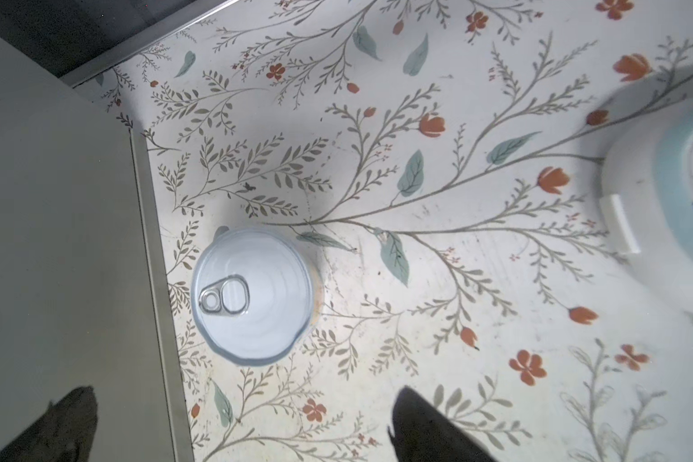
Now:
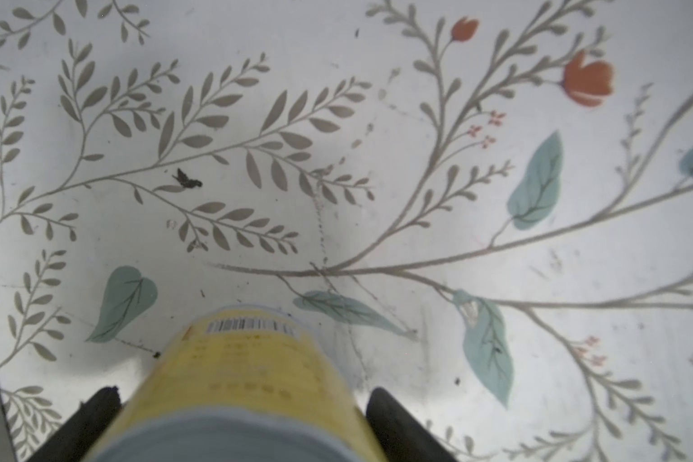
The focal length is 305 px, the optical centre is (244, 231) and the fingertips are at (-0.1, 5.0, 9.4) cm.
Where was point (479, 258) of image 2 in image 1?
[385, 211]
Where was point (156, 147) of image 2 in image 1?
[237, 174]
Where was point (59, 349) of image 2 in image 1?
[193, 264]
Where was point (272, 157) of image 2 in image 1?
[285, 174]
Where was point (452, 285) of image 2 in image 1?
[372, 225]
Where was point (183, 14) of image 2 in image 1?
[249, 121]
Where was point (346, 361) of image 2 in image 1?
[322, 265]
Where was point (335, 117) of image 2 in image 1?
[313, 155]
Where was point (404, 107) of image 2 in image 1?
[344, 147]
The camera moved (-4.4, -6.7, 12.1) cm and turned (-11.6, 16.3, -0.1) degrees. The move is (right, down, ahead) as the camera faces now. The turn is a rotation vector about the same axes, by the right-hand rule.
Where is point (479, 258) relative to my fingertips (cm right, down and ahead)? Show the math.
Match in image 1: (385, 211)
Lens distortion: small
Without the rotation = (385, 211) rotated by (11.6, -16.3, 0.1) degrees = (292, 151)
Shift in x = 292 - 479 = -187 px
Pixels from centre = 292 - 244 = 48 px
Depth = (focal length × move right - pixels from centre × move ahead) / shift = (305 × (-4.4) - 48 × 12.1) / (-187) = (-1342 - 580.8) / (-187) = -1922.8 / (-187) = 10.3 cm
Right of the camera = (x - centre x) × depth / focal length = (479 - 244) × 10.3 / 305 = 7.9 cm
Down from the camera = (y - centre y) × depth / focal length = (258 - 231) × 10.3 / 305 = 0.9 cm
From the fingertips = (right, down, depth) - fingertips = (7.9, 0.9, 10.3) - (-0.1, 5.0, 9.4) = (8.0, -4.1, 0.9) cm
Would the fingertips close on that exact spot? no
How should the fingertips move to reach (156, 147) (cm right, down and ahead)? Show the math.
Match in image 1: (237, 174)
Lens distortion: small
Without the rotation = (237, 174) rotated by (11.6, -16.3, 0.1) degrees = (144, 101)
Shift in y = 101 - 147 = -46 px
Pixels from centre = 101 - 231 = -130 px
Depth = (focal length × move down - pixels from centre × move ahead) / shift = (305 × (-6.7) - (-130) × 12.1) / (-46) = (-2043.5 - (-1573)) / (-46) = -470.5 / (-46) = 10.2 cm
Right of the camera = (x - centre x) × depth / focal length = (156 - 244) × 10.2 / 305 = -2.9 cm
Down from the camera = (y - centre y) × depth / focal length = (147 - 231) × 10.2 / 305 = -2.8 cm
From the fingertips = (right, down, depth) - fingertips = (-2.9, -2.8, 10.2) - (-0.1, 5.0, 9.4) = (-2.8, -7.8, 0.8) cm
Would the fingertips close on that exact spot? no
